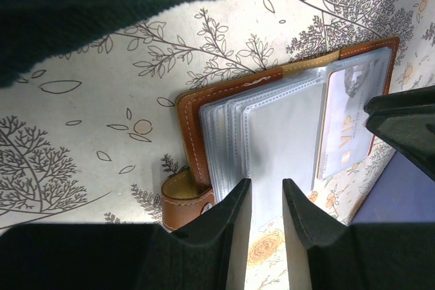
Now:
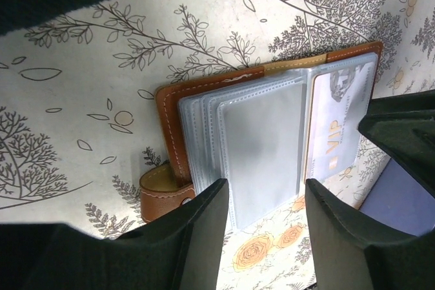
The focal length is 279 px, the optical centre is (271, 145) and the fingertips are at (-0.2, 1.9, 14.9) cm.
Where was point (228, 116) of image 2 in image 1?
[253, 120]
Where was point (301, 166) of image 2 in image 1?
[317, 162]
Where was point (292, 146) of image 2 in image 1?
[309, 145]
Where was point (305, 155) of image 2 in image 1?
[320, 151]
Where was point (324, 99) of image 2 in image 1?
[338, 95]
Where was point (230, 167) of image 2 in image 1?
[251, 169]
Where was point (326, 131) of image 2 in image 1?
[340, 126]
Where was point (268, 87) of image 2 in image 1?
[290, 89]
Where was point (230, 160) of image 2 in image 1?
[252, 162]
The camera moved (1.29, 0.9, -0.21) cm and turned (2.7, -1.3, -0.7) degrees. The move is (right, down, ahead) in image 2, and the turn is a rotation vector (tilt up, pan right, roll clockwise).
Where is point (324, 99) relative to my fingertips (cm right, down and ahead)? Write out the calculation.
Match in image 1: (338, 95)
Lens distortion: small
With the camera's turn undone = (338, 95) rotated by (-2.7, 1.3, 0.7) degrees = (345, 109)
Disparity in x = 345 − 324 = 21 px
Pixels from centre = 345 − 271 = 74 px
Depth = (focal length × move right − pixels from centre × move ahead) / disparity = (279 × 1.29 − 74 × (-0.21)) / 21 = (359.91 − (-15.54)) / 21 = 375.45 / 21 = 17.9 cm
Right of the camera = (x − centre x) × depth / focal length = (324 − 271) × 17.9 / 279 = 3.4 cm
Down from the camera = (y − centre y) × depth / focal length = (99 − 145) × 17.9 / 279 = -3.0 cm
From the fingertips = (right, down, depth) − fingertips = (3.4, -3.0, 17.9) − (-0.2, 1.9, 14.9) = (3.6, -4.9, 3.0) cm
Would the fingertips close on that exact spot? no
